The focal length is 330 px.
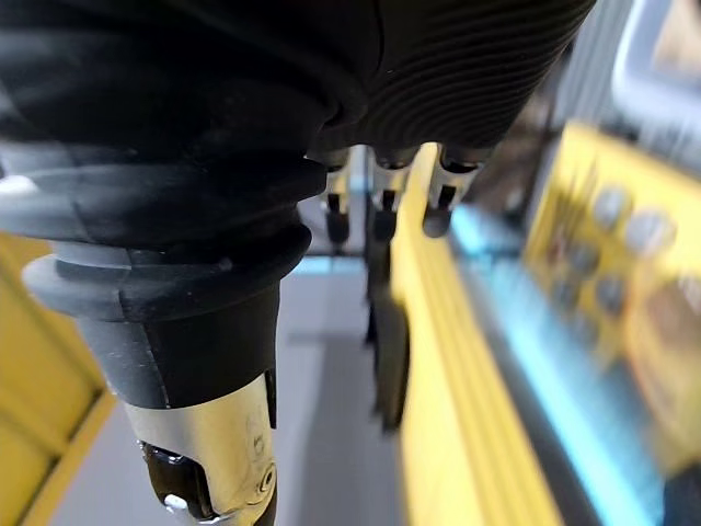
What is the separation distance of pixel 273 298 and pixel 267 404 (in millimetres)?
24

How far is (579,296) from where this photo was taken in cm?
78.7

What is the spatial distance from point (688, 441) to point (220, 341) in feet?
2.556

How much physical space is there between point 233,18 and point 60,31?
0.019 m

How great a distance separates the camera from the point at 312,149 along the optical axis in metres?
0.101

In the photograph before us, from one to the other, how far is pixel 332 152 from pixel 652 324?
2.453 feet

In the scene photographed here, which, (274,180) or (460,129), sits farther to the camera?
(460,129)

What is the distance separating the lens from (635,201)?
2.119 feet

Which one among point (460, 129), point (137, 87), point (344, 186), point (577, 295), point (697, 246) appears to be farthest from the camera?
point (577, 295)

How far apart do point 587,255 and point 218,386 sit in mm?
925

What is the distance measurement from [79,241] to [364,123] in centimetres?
6.8

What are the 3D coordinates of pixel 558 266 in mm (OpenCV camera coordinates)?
(570, -25, 875)

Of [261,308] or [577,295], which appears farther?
[577,295]

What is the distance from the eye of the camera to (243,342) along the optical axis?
0.197 ft

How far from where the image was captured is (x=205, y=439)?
0.206 ft

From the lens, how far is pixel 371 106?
0.259ft

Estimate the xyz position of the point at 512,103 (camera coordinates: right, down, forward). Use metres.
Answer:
(0.042, -0.043, 0.082)

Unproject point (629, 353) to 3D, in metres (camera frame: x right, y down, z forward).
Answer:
(0.561, 0.151, 0.643)

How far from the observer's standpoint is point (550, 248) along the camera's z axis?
2.998ft

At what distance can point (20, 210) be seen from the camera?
4.5 cm

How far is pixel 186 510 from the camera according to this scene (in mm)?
68

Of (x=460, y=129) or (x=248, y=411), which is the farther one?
(x=460, y=129)

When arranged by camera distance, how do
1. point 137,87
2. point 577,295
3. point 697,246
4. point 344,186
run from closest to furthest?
point 137,87
point 344,186
point 697,246
point 577,295
